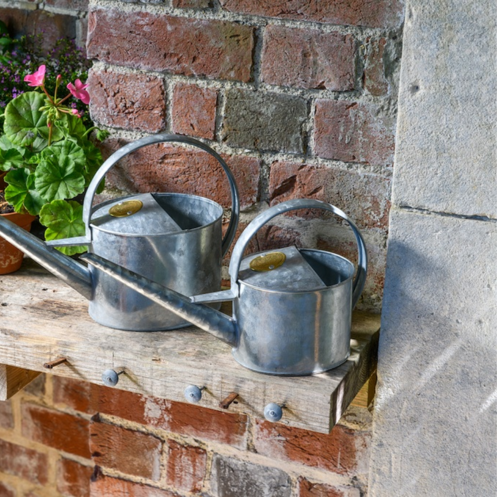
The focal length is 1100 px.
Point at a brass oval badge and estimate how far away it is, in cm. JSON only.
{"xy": [267, 261], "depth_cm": 147.6}
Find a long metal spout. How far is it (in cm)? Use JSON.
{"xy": [171, 301], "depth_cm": 142.4}
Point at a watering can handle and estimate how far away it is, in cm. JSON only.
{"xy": [160, 139], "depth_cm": 155.2}
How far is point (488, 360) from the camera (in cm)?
145.4
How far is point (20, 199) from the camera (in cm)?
167.0
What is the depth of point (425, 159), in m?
1.417
